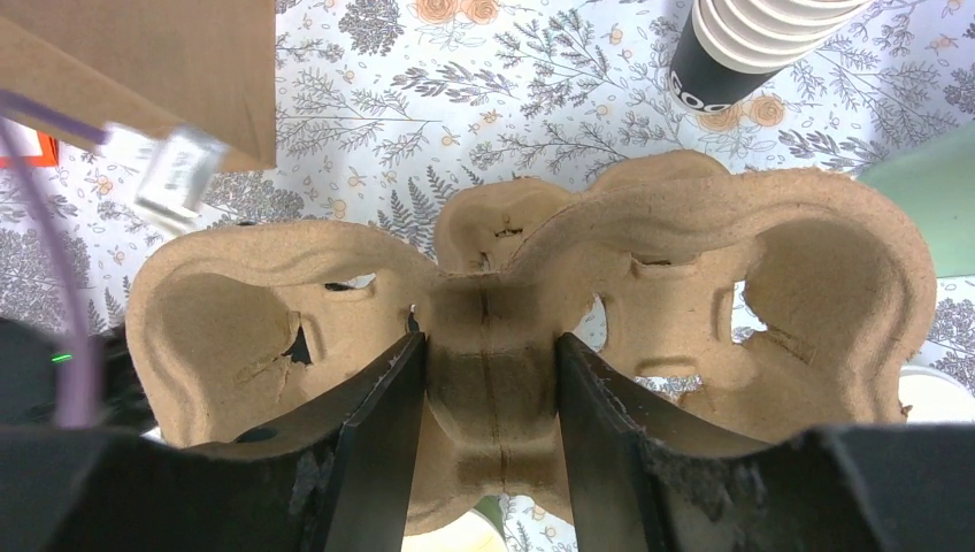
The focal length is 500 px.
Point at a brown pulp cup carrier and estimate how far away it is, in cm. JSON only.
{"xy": [678, 229], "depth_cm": 12.0}
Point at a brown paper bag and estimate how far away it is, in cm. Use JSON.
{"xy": [147, 63], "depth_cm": 29.7}
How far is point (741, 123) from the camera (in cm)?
41.6
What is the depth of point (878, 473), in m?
0.03
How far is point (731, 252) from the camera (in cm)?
14.5
